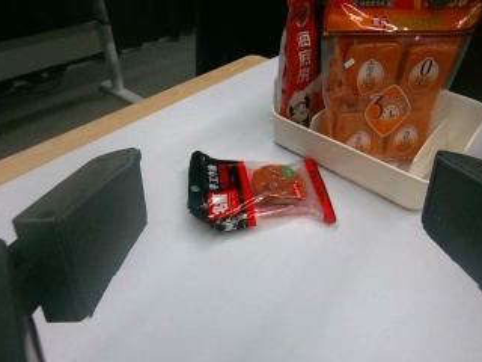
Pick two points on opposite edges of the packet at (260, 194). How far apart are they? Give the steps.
True size: about 15.2 cm
Endpoints: (189, 189), (328, 199)
Apparent size = sqrt((328 - 189)^2 + (199 - 189)^2) = 139 px
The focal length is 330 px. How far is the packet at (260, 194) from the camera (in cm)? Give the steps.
Depth = focal length * true size / apparent size = 330 * 15.2 / 139 = 36.1 cm
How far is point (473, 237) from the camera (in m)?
0.077
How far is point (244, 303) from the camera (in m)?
0.274
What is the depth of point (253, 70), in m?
0.653
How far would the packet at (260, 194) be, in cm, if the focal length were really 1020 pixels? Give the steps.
Depth = focal length * true size / apparent size = 1020 * 15.2 / 139 = 111.5 cm
